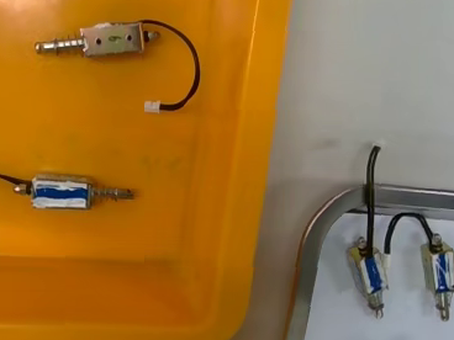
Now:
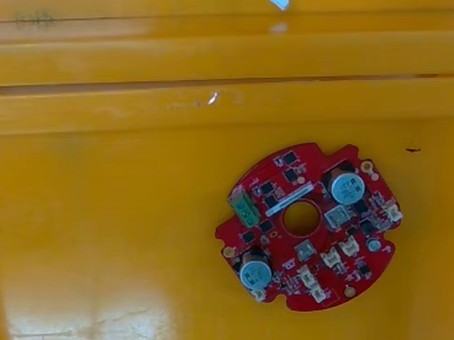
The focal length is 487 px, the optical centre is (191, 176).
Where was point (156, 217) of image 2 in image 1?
out of view
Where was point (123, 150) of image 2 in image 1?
out of view
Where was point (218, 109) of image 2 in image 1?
out of view
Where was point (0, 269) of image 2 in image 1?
out of view
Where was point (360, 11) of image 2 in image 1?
[48, 258]
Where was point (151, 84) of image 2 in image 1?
out of view
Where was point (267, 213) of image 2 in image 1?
out of view
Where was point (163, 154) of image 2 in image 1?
out of view
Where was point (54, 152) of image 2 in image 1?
out of view
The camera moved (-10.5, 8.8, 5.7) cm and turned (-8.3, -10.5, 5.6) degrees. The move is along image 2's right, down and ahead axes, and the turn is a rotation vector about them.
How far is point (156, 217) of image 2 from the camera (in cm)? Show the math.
Match in image 1: out of view, so can't triangulate
Depth ≈ 25.9 cm
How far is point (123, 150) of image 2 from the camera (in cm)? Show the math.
Match in image 1: out of view, so can't triangulate
Depth ≈ 24.6 cm
